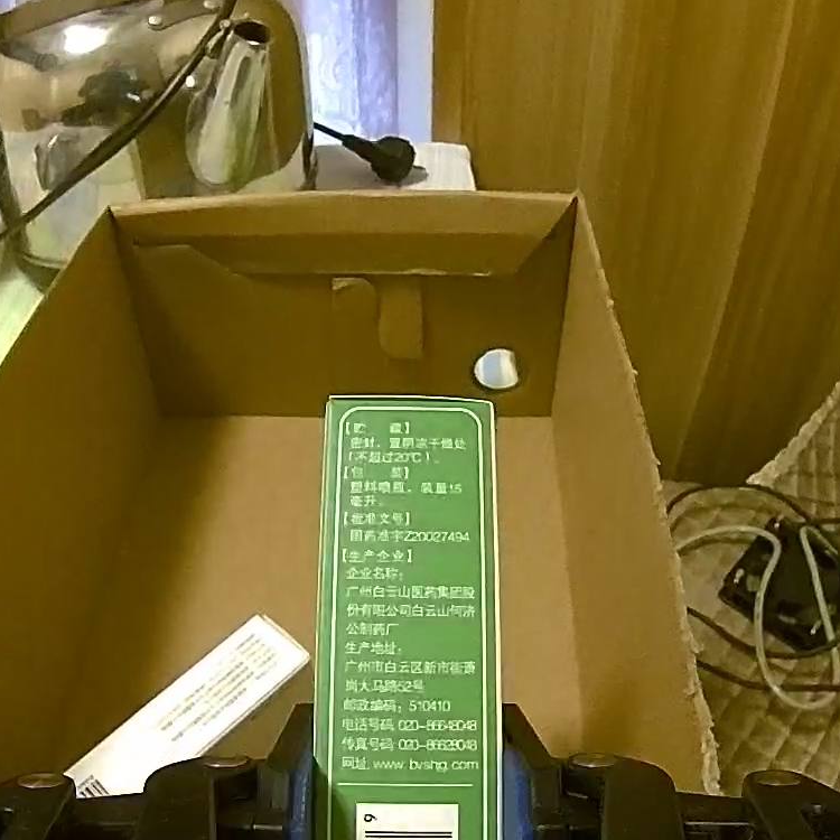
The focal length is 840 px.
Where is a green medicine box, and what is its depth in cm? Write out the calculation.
Pixel: (409, 599)
Opposite edges: (316, 675), (500, 677)
Span in the image = √((500 − 316)² + (677 − 675)²) = 184 px
Actual span ≈ 2.7 cm
Depth = focal length × actual span / span in the image = 840 × 2.7 / 184 = 12.3 cm
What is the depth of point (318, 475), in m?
0.407
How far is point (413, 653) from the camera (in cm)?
12.3
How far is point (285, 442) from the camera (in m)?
0.421
